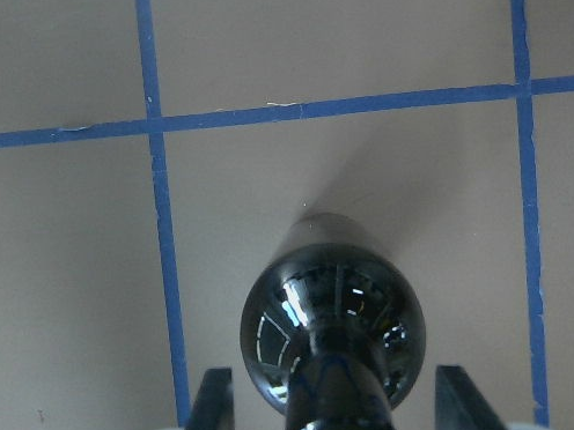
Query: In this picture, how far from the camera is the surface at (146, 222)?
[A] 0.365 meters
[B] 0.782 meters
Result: [A] 0.365 meters
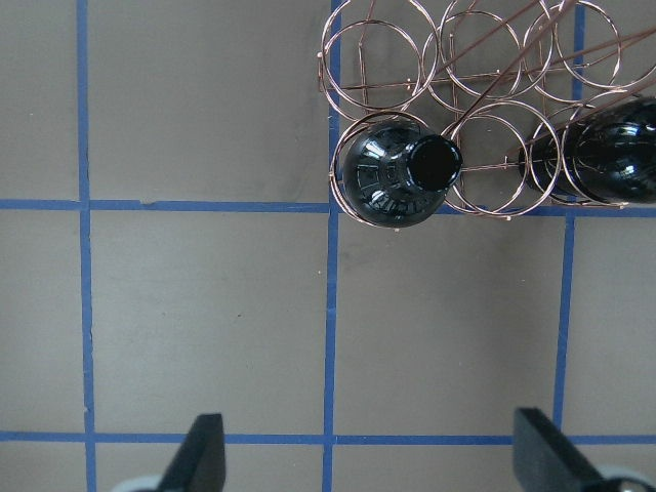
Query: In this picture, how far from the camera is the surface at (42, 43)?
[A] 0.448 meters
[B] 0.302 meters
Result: [A] 0.448 meters
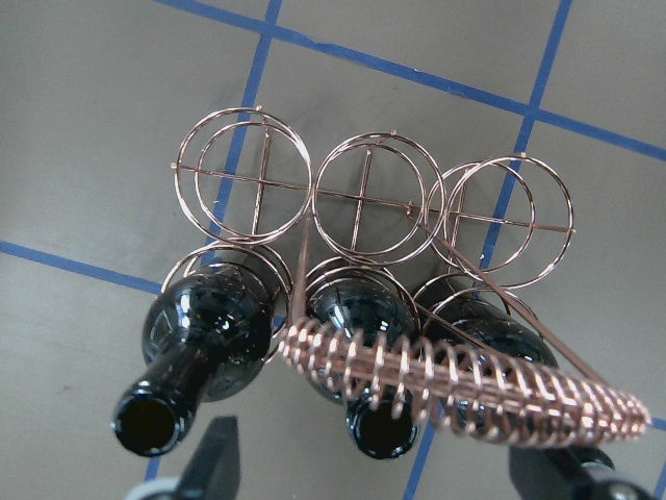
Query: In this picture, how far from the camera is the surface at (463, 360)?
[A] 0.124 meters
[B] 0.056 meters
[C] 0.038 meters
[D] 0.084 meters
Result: [A] 0.124 meters
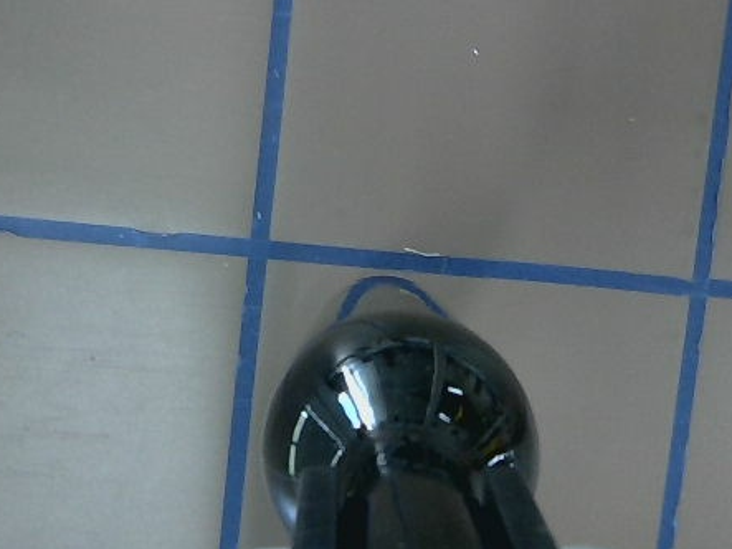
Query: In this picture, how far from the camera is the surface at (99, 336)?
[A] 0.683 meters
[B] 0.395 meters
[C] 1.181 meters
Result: [B] 0.395 meters
